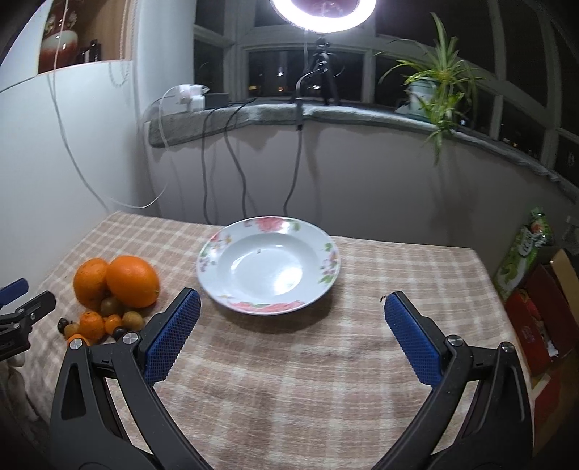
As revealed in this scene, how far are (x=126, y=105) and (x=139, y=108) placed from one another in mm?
47

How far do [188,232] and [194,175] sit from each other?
0.779ft

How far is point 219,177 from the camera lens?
1.744 ft

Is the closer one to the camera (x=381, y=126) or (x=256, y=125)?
(x=381, y=126)

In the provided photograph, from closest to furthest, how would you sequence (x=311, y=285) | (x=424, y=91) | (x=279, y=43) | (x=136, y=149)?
(x=311, y=285), (x=424, y=91), (x=136, y=149), (x=279, y=43)

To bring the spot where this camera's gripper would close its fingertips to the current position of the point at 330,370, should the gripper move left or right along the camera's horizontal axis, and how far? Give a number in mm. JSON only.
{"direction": "right", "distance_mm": 37}

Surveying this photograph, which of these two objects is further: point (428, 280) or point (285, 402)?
point (428, 280)

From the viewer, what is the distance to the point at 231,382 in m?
0.17

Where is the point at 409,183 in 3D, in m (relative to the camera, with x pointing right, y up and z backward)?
(0.274, 0.104, -0.455)

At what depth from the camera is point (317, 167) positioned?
1.569 ft

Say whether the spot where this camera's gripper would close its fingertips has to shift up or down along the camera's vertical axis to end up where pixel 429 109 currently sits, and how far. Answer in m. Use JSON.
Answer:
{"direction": "up", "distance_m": 0.243}

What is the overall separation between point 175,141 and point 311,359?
55.2 cm

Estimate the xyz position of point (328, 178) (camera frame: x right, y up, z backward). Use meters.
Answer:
(0.084, 0.112, -0.489)

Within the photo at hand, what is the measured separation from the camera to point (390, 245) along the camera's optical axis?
34.2 centimetres

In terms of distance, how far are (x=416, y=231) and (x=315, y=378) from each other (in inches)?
18.79

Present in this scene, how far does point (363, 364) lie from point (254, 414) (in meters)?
0.11

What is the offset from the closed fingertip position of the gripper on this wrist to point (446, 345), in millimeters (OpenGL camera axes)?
(56, -6, 71)

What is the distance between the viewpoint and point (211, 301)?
0.822ft

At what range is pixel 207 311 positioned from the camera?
0.777 feet

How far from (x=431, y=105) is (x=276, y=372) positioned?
0.45 meters

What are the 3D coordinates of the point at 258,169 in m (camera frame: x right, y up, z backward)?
(-0.075, 0.137, -0.503)

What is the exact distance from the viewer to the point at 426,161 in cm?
41.7

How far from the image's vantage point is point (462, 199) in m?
0.44

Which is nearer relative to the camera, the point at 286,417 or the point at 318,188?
the point at 286,417

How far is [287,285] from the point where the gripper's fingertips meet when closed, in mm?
141

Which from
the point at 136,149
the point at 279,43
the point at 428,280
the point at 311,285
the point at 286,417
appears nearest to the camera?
the point at 286,417

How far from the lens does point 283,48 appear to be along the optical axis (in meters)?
0.88
